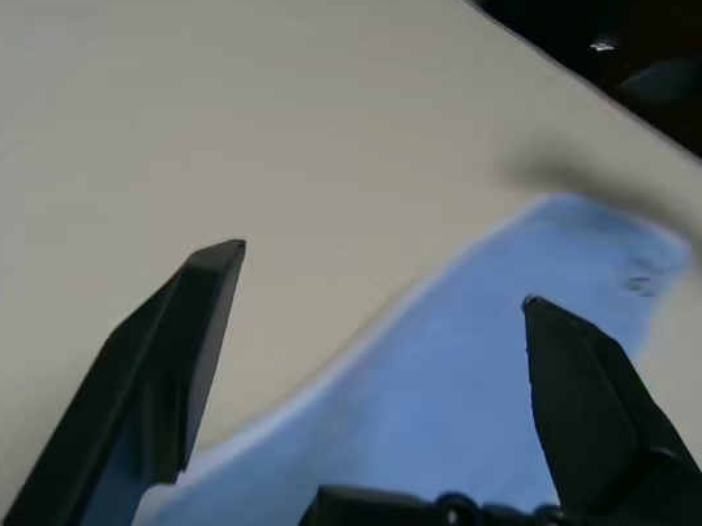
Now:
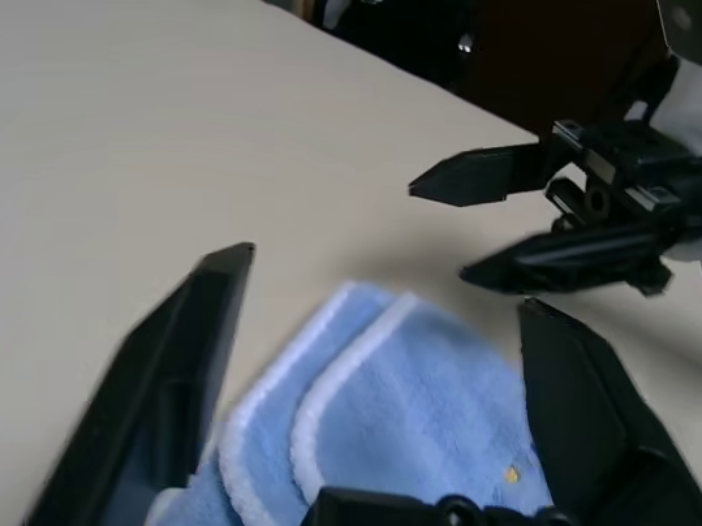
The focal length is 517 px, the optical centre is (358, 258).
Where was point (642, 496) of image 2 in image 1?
on the gripper
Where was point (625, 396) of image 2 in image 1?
on the gripper
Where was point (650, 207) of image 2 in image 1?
out of view
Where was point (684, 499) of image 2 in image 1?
on the gripper
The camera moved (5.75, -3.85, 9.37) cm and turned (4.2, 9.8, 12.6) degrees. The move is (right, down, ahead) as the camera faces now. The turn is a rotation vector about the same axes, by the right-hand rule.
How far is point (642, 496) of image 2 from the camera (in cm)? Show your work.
Match in image 1: it moves with the camera, so can't triangulate
Depth ≈ 8.5 cm
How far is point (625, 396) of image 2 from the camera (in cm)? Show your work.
Match in image 1: it moves with the camera, so can't triangulate
Depth ≈ 9.3 cm
